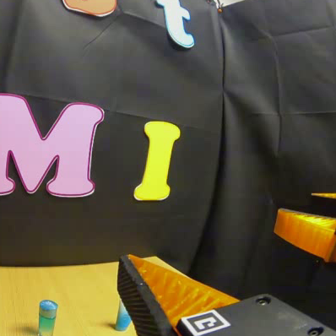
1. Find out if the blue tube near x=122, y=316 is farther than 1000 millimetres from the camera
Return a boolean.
false
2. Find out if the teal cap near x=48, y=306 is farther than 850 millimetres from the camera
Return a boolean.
false
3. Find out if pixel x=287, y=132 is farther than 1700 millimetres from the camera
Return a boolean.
false
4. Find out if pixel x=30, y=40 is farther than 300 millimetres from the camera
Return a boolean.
true
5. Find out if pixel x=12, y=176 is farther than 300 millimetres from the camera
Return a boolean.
true
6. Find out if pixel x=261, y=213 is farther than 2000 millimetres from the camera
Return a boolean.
false
